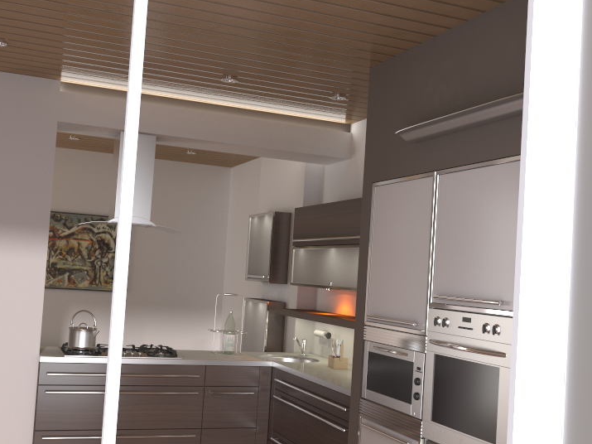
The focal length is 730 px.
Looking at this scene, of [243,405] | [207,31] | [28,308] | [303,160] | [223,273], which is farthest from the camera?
[223,273]

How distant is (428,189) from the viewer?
3.51 meters

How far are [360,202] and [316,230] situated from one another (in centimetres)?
66

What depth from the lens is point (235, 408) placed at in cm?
507

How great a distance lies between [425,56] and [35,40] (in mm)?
2068

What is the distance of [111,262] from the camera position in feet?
25.3

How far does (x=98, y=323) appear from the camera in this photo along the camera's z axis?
7.65 meters

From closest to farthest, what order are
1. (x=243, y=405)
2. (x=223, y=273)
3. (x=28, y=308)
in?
(x=28, y=308) < (x=243, y=405) < (x=223, y=273)

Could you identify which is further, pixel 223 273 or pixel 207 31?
pixel 223 273

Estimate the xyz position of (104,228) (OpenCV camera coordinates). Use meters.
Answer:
(-2.03, 0.07, 7.71)

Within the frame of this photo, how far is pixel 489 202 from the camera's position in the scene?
121 inches

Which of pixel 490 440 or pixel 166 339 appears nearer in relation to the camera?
pixel 490 440

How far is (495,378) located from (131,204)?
1.91 m

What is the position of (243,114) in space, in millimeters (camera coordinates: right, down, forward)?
(-378, -773, 5306)

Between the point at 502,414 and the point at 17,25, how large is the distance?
294 cm

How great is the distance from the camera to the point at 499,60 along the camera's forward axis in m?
3.09

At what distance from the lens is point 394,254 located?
147 inches

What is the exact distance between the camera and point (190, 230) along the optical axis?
26.6 ft

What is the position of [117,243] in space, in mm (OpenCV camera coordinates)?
(-370, 44, 1511)

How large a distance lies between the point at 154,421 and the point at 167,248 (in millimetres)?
3342

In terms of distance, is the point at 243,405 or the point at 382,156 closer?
the point at 382,156

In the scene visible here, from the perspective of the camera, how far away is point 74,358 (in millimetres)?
4657

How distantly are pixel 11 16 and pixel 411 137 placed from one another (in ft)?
6.71
